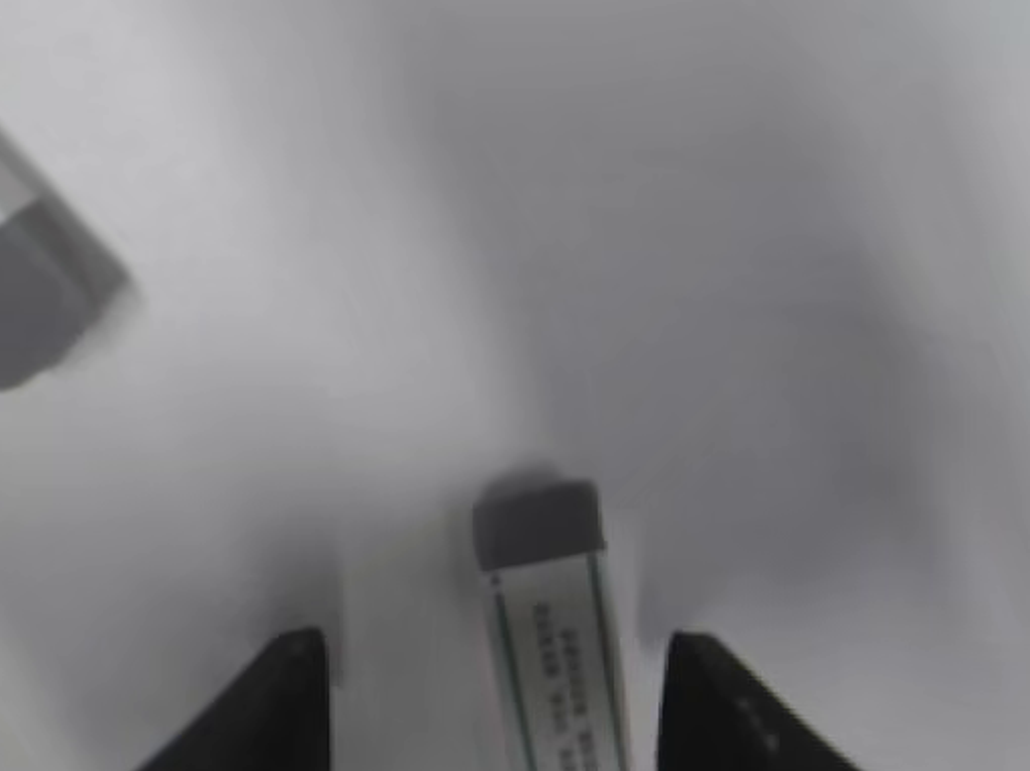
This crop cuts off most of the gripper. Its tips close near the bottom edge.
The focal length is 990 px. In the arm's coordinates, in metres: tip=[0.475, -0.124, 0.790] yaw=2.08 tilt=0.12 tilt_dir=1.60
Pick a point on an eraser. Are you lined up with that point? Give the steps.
Eraser: at (554, 669)
Where the gripper would land: (483, 670)
Offset right in the picture ~ 0.009 m
Offset up in the picture ~ 0.000 m
Picture right, in the arm's axes = (cos(yaw), sin(yaw)) = (cos(2.08), sin(2.08)) = (-0.487, 0.873)
Picture up, in the arm's axes = (-sin(yaw), cos(yaw)) = (-0.873, -0.487)
Move = offset right * picture right + offset up * picture up = 0.009 * (-0.487, 0.873) + 0.000 * (-0.873, -0.487) = (-0.004, 0.008) m
New position = tip + move = (0.475, -0.124) + (-0.004, 0.008) = (0.471, -0.116) m
Distance to move = sqrt((-0.004)**2 + 0.008**2) = 0.009 m
Lined up (within 0.02 m)? 0.009 < 0.02, so yes
